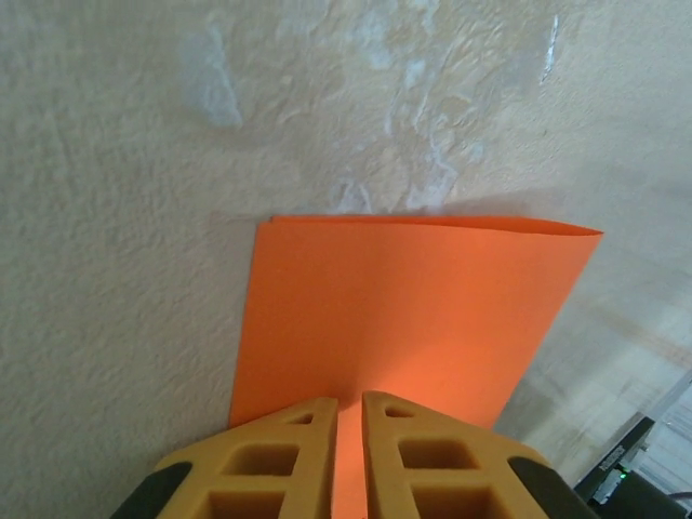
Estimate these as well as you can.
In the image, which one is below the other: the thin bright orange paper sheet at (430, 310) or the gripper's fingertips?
The gripper's fingertips
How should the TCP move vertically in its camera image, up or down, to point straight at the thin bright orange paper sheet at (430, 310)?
Up
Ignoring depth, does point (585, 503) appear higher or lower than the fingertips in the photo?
Lower
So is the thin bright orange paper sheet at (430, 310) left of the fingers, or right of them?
Right
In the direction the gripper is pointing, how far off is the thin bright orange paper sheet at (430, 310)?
1.0 centimeters
